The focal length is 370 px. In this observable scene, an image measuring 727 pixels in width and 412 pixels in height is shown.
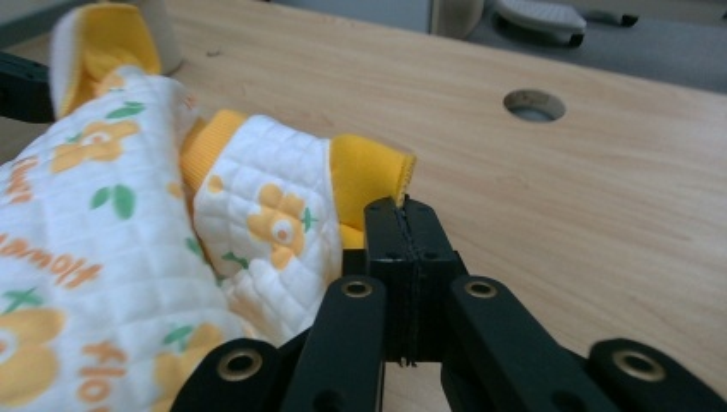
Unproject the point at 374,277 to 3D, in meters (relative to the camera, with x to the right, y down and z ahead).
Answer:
(0.002, 0.015, 0.077)

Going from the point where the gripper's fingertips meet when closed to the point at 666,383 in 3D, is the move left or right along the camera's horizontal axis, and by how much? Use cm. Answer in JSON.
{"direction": "right", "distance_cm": 3.3}

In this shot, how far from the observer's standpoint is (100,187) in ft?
0.34

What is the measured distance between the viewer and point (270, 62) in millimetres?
385

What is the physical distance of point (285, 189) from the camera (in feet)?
0.37

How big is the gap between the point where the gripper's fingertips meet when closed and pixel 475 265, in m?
0.11

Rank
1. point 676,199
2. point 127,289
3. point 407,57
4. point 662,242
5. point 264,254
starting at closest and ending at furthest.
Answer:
1. point 127,289
2. point 264,254
3. point 662,242
4. point 676,199
5. point 407,57

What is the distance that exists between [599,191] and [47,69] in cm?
31.5

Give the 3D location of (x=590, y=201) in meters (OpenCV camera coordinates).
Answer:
(0.145, -0.002, 0.236)

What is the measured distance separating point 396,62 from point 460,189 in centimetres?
18.2

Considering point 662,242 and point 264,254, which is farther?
point 662,242

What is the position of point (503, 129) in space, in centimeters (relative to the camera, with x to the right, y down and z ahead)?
(11.0, -5.9, 29.1)

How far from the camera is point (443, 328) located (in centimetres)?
7.8

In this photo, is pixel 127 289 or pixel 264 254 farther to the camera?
pixel 264 254

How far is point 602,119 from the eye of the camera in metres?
0.29

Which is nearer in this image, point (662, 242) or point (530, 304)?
point (530, 304)

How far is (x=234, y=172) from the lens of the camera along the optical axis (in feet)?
0.41

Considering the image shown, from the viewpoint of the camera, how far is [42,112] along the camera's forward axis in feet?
0.56

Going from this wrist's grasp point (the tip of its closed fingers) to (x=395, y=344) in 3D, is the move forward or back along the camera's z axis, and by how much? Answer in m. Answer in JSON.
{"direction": "back", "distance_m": 0.033}

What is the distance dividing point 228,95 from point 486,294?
33.4 centimetres

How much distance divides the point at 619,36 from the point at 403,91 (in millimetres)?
1716

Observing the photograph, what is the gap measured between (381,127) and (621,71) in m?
1.50

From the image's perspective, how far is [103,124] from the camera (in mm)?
134

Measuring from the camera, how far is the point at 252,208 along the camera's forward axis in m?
0.12

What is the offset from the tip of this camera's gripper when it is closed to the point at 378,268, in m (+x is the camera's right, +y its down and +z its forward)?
(-0.006, 0.006, -0.036)

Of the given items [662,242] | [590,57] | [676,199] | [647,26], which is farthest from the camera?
[647,26]

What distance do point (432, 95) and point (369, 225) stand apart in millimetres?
268
